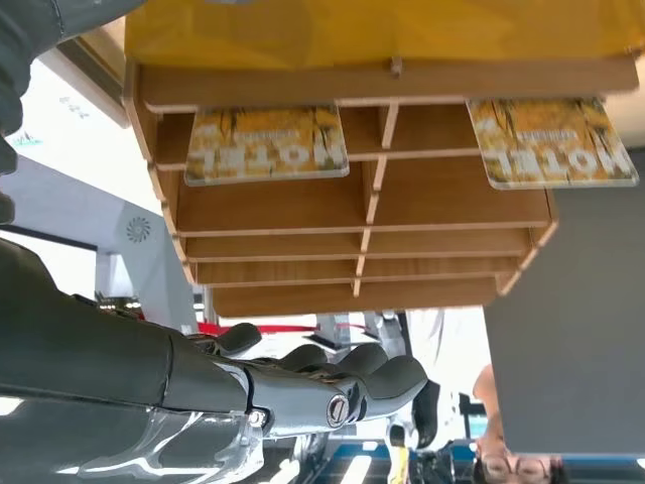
Question: Work out which of point (550, 440) and the room key cards at (268, 143) is closer to the camera.
Answer: room key cards at (268, 143)

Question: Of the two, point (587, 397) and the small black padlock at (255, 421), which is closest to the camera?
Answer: not in the image

Question: From where this photo was taken, how far away is point (214, 112) in centimetres? No need to be exact.
Answer: 17

